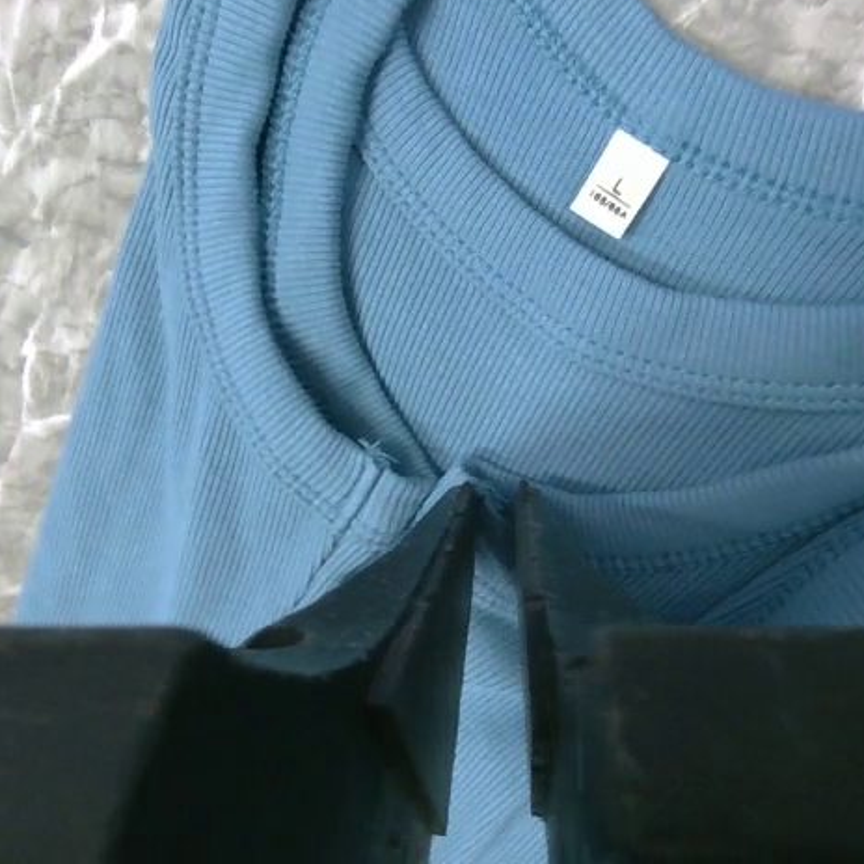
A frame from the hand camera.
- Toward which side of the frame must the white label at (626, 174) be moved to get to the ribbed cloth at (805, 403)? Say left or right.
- Right.
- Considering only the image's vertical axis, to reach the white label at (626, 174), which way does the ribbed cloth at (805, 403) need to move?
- Up.
